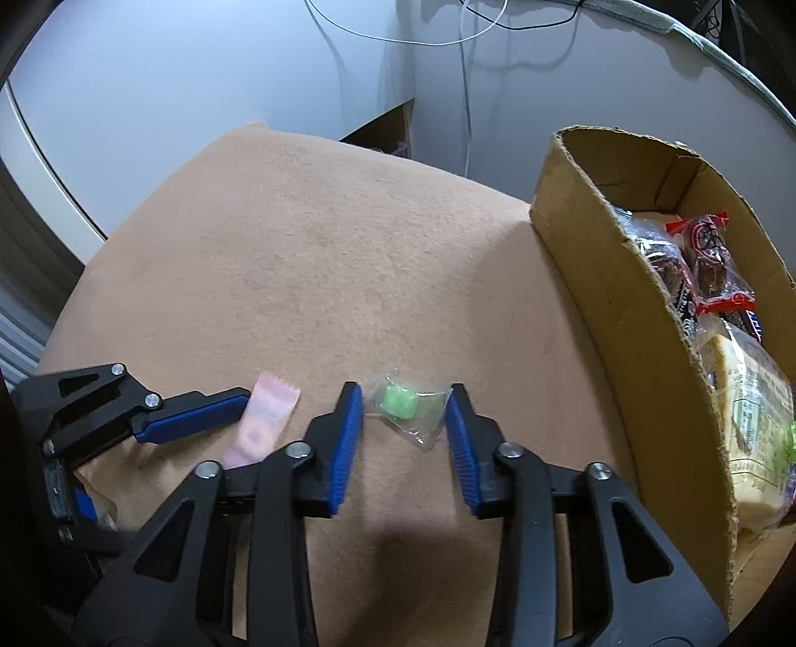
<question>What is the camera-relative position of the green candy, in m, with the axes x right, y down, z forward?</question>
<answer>0.000, 0.036, 0.122</answer>
